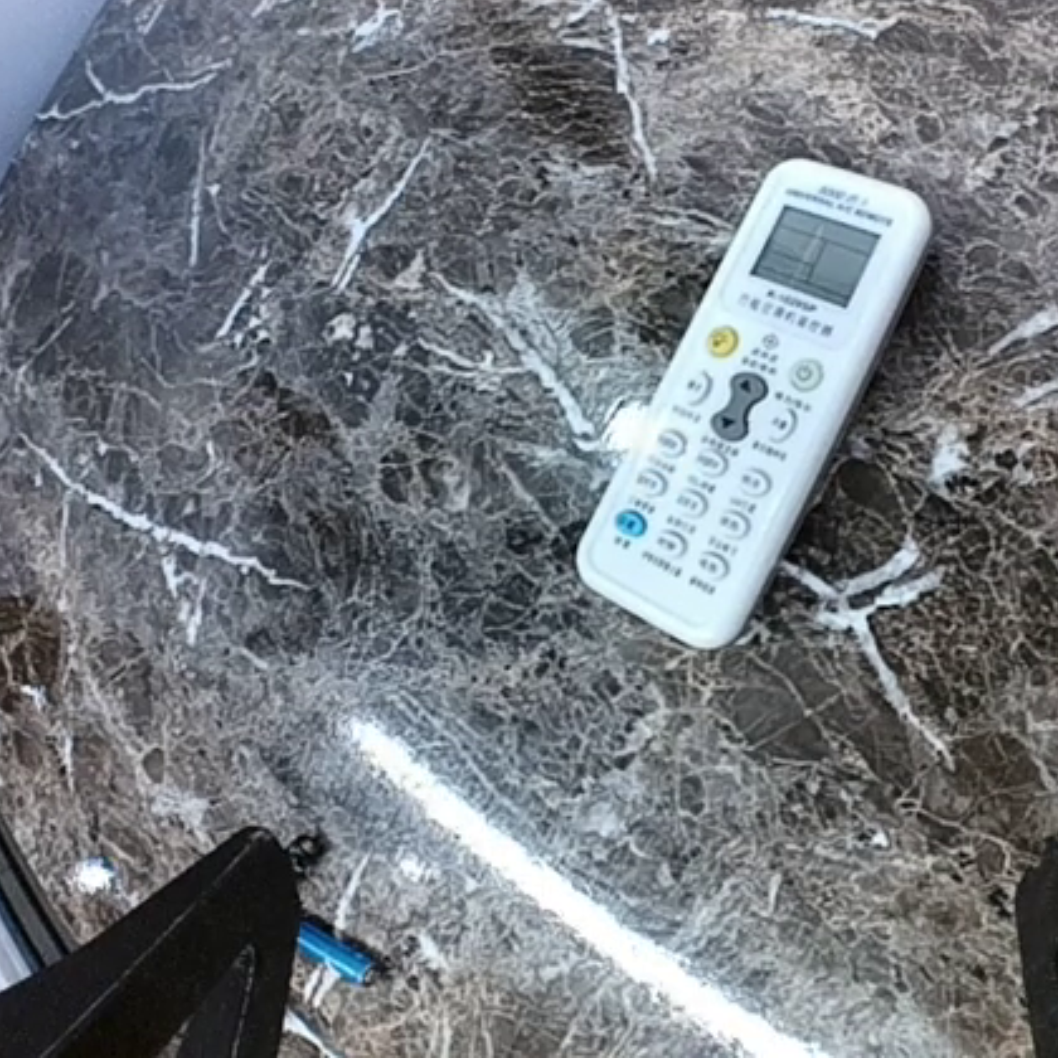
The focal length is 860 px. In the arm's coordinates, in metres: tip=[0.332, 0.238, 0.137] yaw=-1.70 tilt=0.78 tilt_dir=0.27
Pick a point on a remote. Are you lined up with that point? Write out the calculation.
Remote: at (709, 497)
Where the gripper would land if lowered straight down: (844, 777)
Offset right in the picture ≈ -0.027 m
Offset up in the picture ≈ 0.071 m
Picture right, in the arm's axes = (cos(yaw), sin(yaw)) = (cos(-1.70), sin(-1.70)) = (-0.129, -0.992)
Picture up, in the arm's axes = (-sin(yaw), cos(yaw)) = (0.992, -0.129)
Move = offset right × picture right + offset up × picture up = -0.027 × (-0.129, -0.992) + 0.071 × (0.992, -0.129) = (0.074, 0.018) m
Goal = tip + move = (0.332, 0.238) + (0.074, 0.018) = (0.406, 0.256) m
Distance to move = √(0.074² + 0.018²) = 0.076 m
Lined up (within 0.02 m)? 0.076 ≥ 0.02, so no
